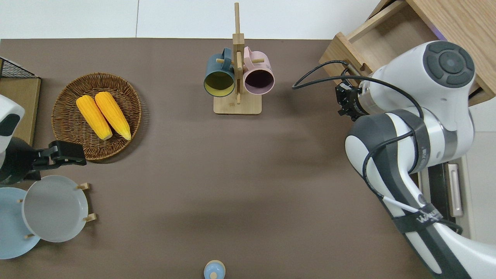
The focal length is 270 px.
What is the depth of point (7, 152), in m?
0.367
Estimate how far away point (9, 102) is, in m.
0.347
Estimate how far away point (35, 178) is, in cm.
50.8
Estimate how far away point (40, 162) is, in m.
0.424
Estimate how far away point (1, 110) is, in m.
0.340
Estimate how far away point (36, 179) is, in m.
0.508
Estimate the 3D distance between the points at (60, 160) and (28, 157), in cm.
6.3
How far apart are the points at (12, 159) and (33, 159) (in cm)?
3.7
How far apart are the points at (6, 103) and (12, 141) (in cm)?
6.6
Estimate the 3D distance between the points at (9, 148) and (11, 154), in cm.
0.8
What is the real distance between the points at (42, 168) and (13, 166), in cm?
6.4
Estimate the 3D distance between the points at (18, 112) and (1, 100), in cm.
2.4
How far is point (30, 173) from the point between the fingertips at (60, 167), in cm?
4.7
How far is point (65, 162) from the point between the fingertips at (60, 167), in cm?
7.2
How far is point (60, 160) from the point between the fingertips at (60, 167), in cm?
7.6
